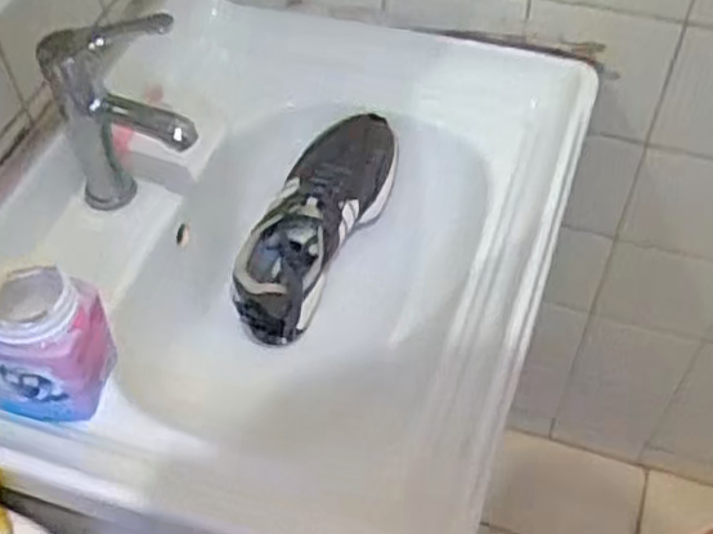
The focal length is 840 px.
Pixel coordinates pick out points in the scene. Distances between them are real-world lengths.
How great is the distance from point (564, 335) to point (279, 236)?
0.597 m

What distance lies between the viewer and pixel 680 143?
95.2cm

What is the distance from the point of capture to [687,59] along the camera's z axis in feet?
2.825

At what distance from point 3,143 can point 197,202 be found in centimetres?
19.6

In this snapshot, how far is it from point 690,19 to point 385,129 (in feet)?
1.044

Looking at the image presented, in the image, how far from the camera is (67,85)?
2.449 ft

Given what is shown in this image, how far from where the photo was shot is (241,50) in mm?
1035

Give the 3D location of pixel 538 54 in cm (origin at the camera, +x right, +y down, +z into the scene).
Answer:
(19.7, -22.8, 93.7)

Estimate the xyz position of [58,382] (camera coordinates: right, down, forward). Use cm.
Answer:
(-23.6, 9.3, 65.1)

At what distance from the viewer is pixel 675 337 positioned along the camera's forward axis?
3.928ft

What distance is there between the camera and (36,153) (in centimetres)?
82.8

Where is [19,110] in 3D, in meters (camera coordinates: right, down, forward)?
(-0.316, -0.145, 0.795)

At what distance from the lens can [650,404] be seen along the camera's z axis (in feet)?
4.464

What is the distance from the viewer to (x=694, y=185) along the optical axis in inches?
39.13

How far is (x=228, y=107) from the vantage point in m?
1.028
